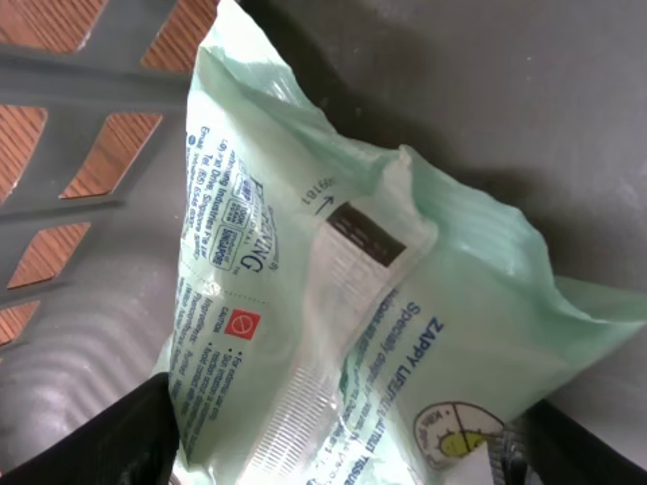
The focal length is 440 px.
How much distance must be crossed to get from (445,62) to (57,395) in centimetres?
18.8

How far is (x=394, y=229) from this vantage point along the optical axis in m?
0.072

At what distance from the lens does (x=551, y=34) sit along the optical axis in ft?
0.252

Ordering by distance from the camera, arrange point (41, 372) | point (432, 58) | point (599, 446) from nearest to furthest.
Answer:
point (599, 446), point (432, 58), point (41, 372)

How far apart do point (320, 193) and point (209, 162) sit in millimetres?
21

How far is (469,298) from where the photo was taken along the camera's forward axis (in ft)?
0.228

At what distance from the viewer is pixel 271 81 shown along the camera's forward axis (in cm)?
8.6

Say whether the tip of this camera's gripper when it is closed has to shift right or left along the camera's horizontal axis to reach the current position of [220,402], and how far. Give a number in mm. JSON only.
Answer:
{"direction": "left", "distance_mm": 20}

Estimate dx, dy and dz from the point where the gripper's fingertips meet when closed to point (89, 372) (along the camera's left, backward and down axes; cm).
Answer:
(9.1, -7.4, 1.6)

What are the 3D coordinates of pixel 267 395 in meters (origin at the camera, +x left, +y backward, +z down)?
(0.010, -0.077, 0.027)

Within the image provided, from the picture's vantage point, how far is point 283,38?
98mm

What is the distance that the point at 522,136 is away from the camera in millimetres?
83

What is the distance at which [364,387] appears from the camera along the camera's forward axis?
7.0 cm

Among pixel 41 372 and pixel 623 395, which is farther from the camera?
pixel 41 372

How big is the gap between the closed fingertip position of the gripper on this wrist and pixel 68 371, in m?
0.128

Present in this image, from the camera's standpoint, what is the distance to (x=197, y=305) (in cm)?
7.7

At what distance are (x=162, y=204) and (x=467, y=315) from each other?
99 millimetres

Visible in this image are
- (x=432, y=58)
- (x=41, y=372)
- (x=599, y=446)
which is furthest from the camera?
(x=41, y=372)

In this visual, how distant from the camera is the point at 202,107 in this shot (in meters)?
0.079

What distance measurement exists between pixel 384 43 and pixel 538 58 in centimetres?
3.0

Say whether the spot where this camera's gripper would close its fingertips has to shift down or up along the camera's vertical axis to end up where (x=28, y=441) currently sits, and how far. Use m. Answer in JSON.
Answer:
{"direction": "down", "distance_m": 0.050}

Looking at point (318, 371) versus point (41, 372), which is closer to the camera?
point (318, 371)

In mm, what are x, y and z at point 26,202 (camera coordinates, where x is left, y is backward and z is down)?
(72, -107, -10)

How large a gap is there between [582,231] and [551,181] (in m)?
0.011

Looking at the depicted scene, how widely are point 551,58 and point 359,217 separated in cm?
4.6

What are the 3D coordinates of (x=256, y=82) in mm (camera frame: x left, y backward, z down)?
(13, -87, -32)
